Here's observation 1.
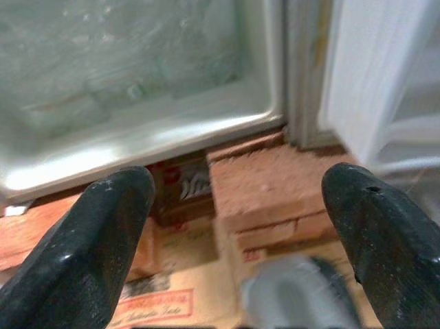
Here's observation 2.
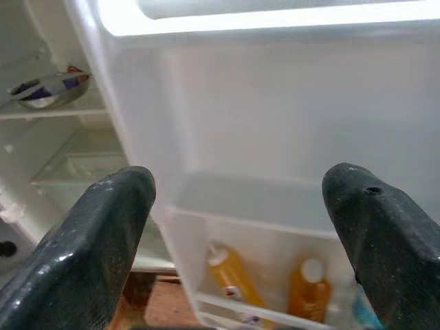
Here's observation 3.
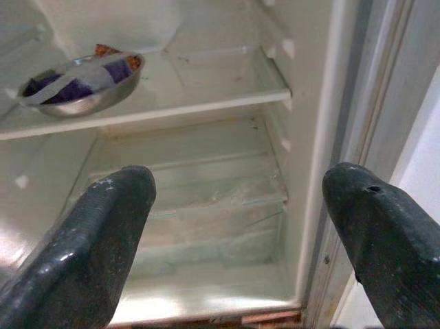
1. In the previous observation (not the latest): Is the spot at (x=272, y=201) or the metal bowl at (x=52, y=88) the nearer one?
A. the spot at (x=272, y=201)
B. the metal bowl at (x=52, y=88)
A
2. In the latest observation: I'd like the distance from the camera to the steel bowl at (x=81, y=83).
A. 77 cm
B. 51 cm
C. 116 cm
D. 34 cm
D
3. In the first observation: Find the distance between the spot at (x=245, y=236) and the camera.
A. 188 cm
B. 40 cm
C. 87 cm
B
